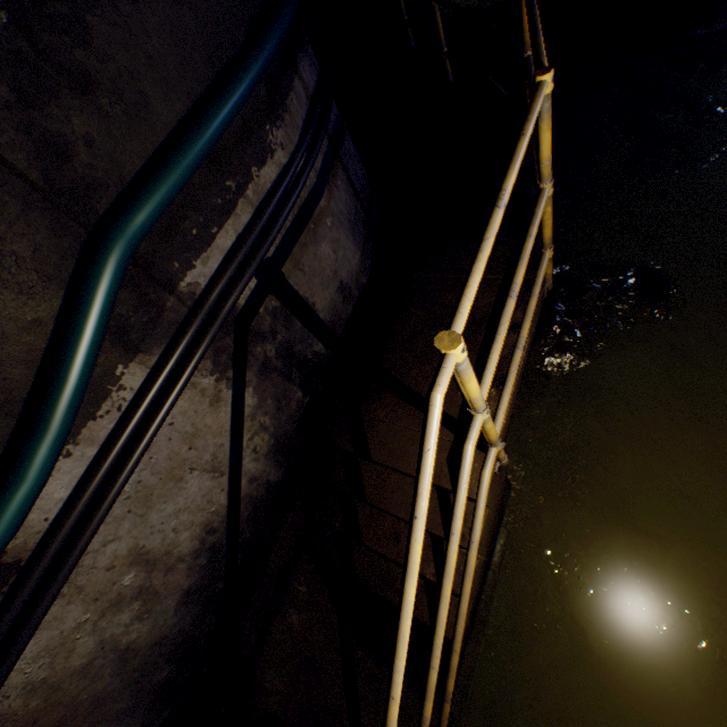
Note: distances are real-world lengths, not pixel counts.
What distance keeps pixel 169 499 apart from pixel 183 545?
34 cm

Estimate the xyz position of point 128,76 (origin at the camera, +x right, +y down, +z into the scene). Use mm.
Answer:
(-911, -1113, 1411)

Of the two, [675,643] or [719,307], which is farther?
[719,307]

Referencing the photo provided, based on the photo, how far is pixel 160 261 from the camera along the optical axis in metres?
1.67

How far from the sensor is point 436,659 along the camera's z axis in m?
1.56

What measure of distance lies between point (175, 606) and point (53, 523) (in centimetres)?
97

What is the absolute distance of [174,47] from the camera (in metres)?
1.53

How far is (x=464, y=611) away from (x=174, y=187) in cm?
244

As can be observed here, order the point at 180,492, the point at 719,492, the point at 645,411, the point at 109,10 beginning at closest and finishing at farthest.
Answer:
the point at 109,10 < the point at 180,492 < the point at 719,492 < the point at 645,411

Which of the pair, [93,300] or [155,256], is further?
[155,256]

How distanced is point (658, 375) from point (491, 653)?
2327 mm

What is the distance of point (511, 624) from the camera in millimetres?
2436

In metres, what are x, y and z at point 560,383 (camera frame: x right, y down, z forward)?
(1.64, 0.17, 3.03)

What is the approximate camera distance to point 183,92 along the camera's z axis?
5.26 feet

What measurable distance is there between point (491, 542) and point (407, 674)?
3.28 ft

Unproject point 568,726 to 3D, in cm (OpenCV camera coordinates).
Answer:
(119, 211, 212)

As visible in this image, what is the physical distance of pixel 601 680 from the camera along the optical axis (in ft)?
7.04

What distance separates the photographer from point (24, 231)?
1.25m

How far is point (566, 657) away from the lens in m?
2.25

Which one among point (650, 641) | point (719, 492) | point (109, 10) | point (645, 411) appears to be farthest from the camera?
point (645, 411)

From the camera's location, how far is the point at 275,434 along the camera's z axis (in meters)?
2.54

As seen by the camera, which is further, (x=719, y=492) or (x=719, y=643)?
(x=719, y=492)

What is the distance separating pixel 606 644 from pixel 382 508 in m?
1.57
